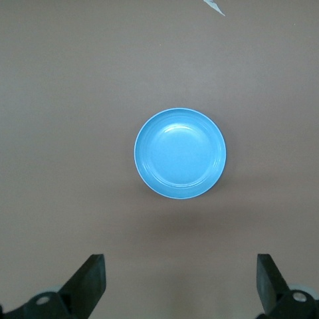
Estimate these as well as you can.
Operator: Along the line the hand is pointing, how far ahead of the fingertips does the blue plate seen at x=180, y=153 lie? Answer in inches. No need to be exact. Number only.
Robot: 16
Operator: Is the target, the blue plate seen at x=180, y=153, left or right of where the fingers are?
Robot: left
